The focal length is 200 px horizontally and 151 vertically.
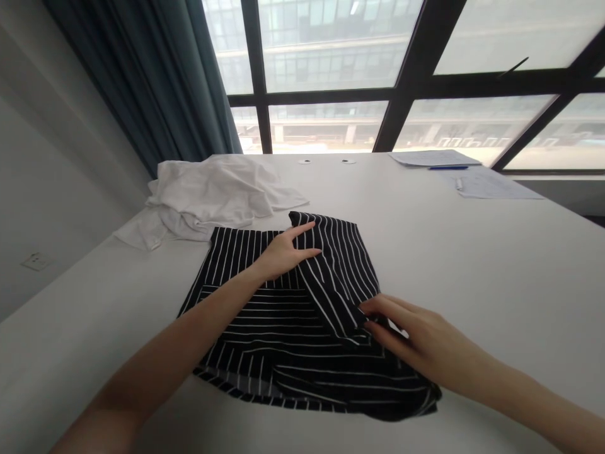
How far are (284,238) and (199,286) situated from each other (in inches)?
8.48

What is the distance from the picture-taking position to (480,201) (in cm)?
65.5

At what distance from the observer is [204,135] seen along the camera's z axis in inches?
44.48

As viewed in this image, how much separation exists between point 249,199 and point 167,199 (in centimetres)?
21.0

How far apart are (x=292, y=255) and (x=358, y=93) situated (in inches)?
54.68

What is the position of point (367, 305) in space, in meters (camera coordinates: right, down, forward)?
(0.071, 0.117, 0.231)

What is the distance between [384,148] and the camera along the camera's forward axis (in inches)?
53.93

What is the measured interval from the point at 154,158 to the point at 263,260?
1433mm

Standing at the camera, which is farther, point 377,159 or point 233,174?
point 377,159

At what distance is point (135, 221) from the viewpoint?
48.6cm

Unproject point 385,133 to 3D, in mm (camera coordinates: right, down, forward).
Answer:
(510, -774, 1297)

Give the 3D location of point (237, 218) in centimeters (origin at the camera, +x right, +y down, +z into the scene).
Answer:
(-17.6, -3.2, 51.2)

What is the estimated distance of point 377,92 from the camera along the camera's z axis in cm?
116.5

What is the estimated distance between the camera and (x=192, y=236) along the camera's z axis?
1.520 ft

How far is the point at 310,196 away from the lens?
25.81 inches

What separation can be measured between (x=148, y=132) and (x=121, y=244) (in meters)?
1.130

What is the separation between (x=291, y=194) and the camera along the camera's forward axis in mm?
653

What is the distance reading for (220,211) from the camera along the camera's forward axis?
1.651 feet

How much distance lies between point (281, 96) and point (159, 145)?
838mm
